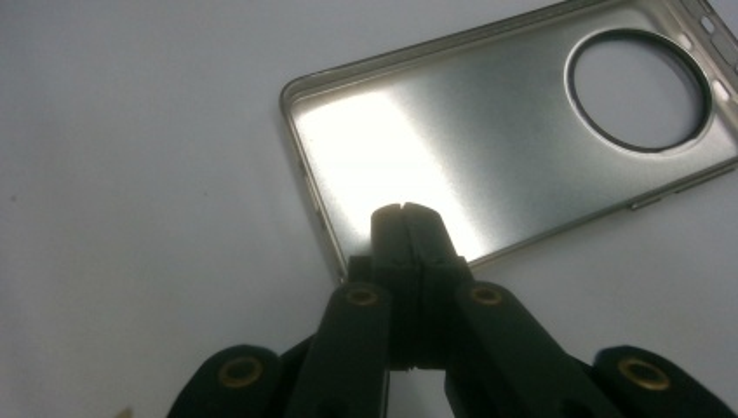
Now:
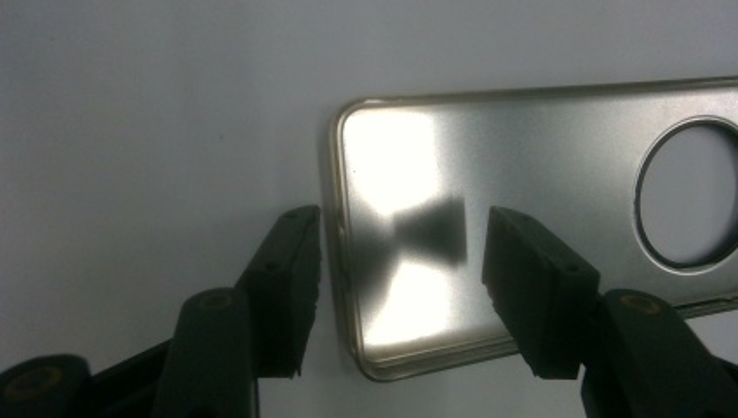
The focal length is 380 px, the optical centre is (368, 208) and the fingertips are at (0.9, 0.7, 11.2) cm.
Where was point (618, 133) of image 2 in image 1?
[532, 60]
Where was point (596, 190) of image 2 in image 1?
[534, 106]
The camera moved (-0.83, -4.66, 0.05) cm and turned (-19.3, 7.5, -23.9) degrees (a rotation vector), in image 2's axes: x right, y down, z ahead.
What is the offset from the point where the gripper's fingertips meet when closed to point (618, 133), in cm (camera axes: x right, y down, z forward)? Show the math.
In image 1: (532, 60)
Lens distortion: small
Without the rotation = (532, 60) rotated by (19.3, -7.5, 23.9) degrees = (577, -10)
Shift in y = -10 - 133 = -143 px
Pixels from centre = -10 - 208 = -218 px
Depth = (focal length * move down - pixels from centre * move ahead) / shift = (380 * (-4.66) - (-218) * 0.05) / (-143) = (-1770.8 - (-10.9)) / (-143) = -1759.9 / (-143) = 12.3 cm
Right of the camera = (x - centre x) * depth / focal length = (618 - 368) * 12.3 / 380 = 8.1 cm
Down from the camera = (y - centre y) * depth / focal length = (133 - 208) * 12.3 / 380 = -2.4 cm
From the fingertips = (right, down, depth) - fingertips = (8.1, -2.4, 12.3) - (0.9, 0.7, 11.2) = (7.2, -3.1, 1.1) cm
Between the fingers? no
